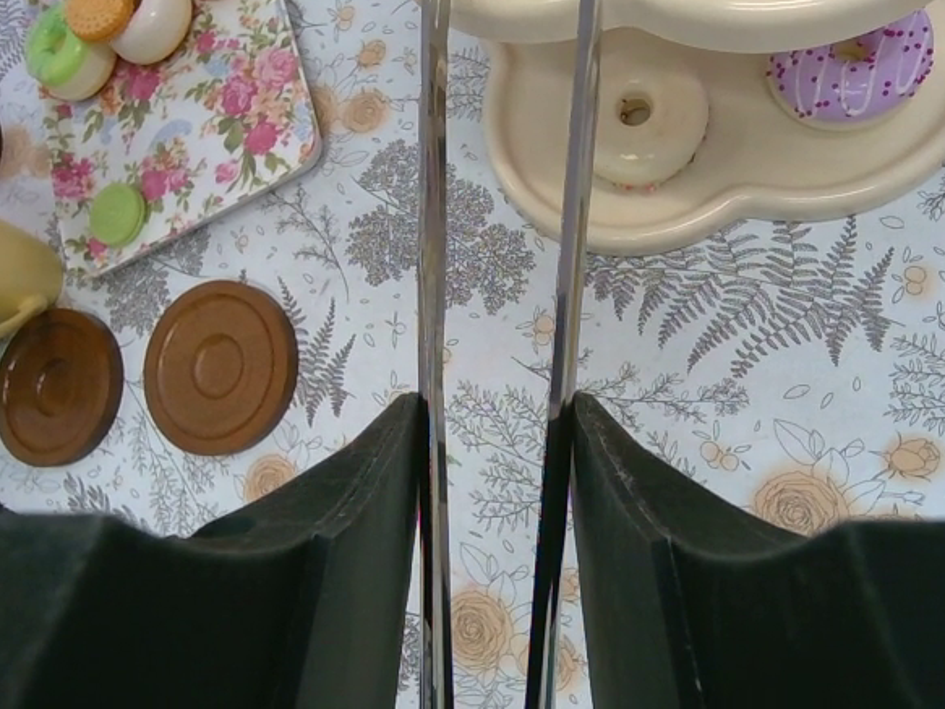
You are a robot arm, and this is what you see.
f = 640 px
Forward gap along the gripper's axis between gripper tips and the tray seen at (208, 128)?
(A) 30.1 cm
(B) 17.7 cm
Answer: A
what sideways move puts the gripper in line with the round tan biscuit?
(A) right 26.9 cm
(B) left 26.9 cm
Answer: B
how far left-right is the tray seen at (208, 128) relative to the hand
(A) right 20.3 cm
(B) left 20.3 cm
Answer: B
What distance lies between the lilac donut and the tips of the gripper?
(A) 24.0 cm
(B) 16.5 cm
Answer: A
